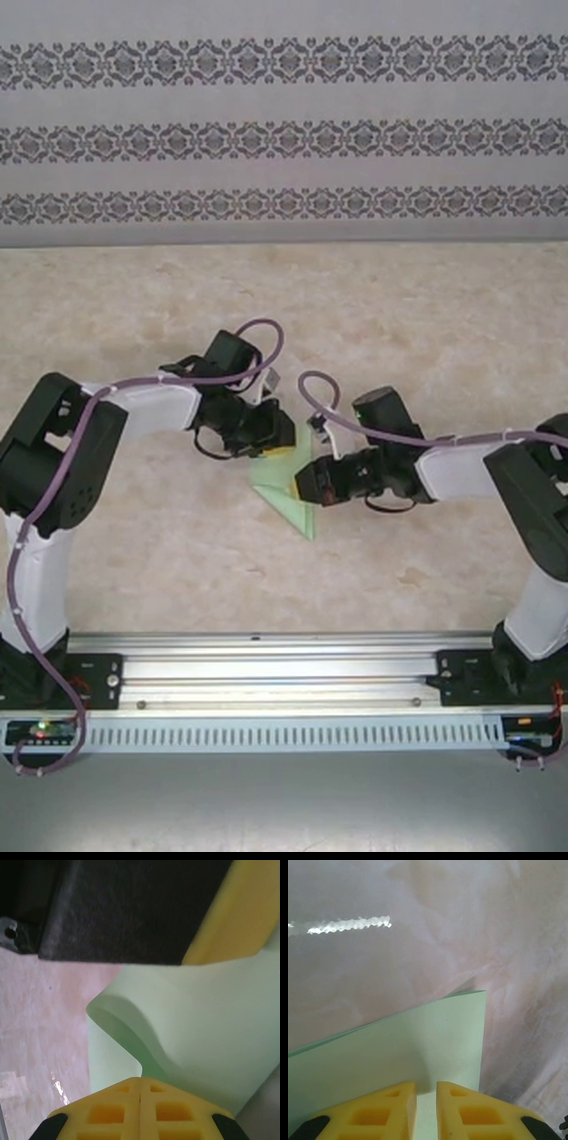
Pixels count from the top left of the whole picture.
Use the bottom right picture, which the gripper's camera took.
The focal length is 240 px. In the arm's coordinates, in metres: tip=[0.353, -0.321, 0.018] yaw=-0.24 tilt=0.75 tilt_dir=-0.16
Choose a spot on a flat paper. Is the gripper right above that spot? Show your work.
Flat paper: pixel (384, 1045)
Where the gripper would land: (422, 1090)
Gap right in the image ≈ -0.016 m
Gap up in the image ≈ 0.027 m
Image right, in the arm's axes = (cos(yaw), sin(yaw)) = (cos(-0.24), sin(-0.24)) = (0.971, -0.238)
Image up, in the arm's axes = (-sin(yaw), cos(yaw)) = (0.238, 0.971)
Move = gap right × image right + gap up × image up = -0.016 × (0.971, -0.238) + 0.027 × (0.238, 0.971) = (-0.009, 0.030) m
Goal = tip + move = (0.353, -0.321) + (-0.009, 0.030) = (0.344, -0.291) m
Distance to move = √((-0.009)² + 0.030²) = 0.031 m
Lined up (within 0.02 m)? 0.031 ≥ 0.02, so no
